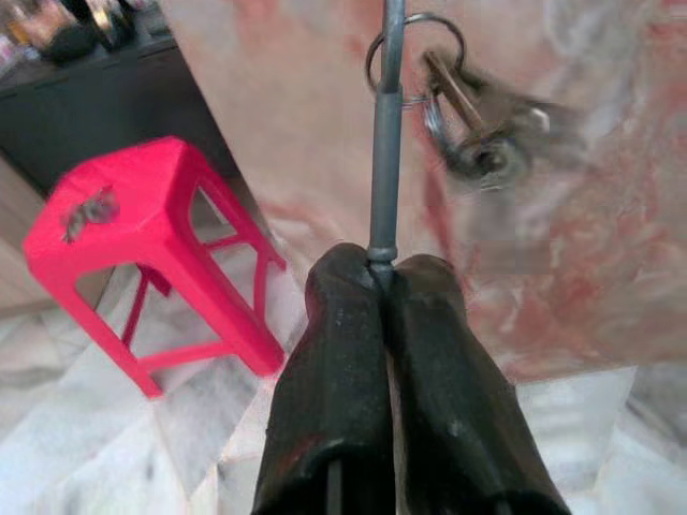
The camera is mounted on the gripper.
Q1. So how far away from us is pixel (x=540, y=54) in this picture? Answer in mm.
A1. 265 millimetres.

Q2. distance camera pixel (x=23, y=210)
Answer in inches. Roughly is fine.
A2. 41 inches.

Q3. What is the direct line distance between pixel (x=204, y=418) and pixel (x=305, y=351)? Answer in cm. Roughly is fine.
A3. 97 centimetres.

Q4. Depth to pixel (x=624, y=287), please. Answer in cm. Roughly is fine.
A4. 43 centimetres.

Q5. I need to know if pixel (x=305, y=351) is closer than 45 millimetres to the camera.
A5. No.

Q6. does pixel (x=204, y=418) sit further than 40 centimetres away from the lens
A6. Yes.

